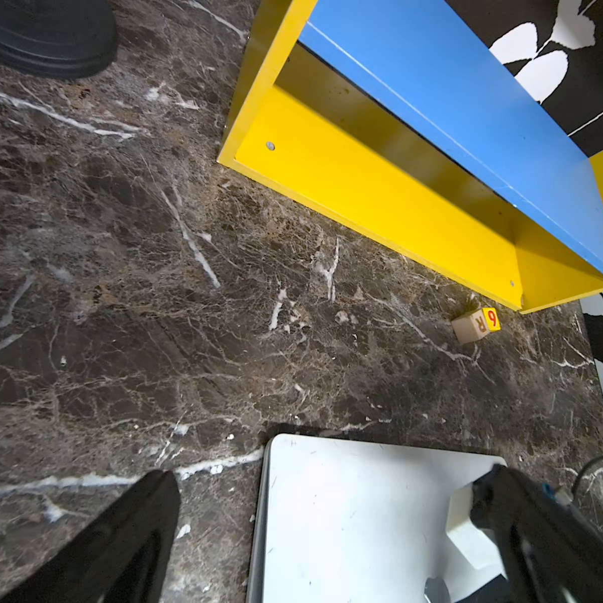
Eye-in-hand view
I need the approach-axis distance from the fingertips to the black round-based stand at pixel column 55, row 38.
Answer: 230 millimetres
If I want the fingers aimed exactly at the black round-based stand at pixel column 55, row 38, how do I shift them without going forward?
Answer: left by 198 millimetres, then up by 131 millimetres
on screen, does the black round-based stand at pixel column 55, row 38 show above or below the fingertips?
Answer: above
